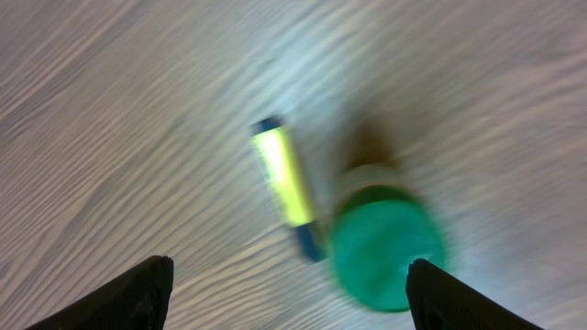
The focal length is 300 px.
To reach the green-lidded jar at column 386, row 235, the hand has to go right.
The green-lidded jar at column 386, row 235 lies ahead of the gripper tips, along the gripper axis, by 5.3 centimeters.
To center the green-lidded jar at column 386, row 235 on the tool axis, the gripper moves 4.9 centimeters to the right and 2.6 centimeters down.
